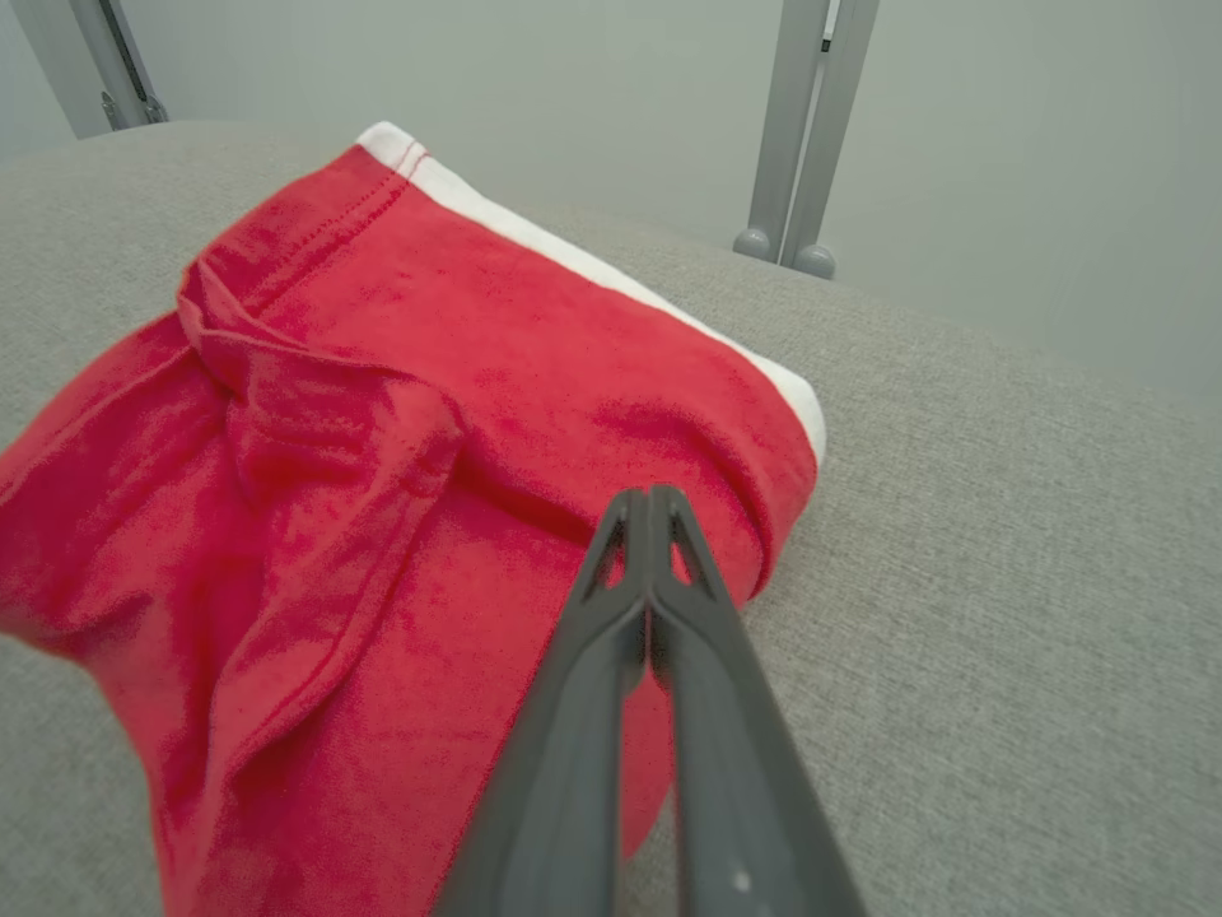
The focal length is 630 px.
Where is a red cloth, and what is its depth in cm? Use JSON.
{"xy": [276, 524], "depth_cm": 12.3}
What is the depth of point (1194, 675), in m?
0.157
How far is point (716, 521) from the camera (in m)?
0.137
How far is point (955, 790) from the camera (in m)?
0.136
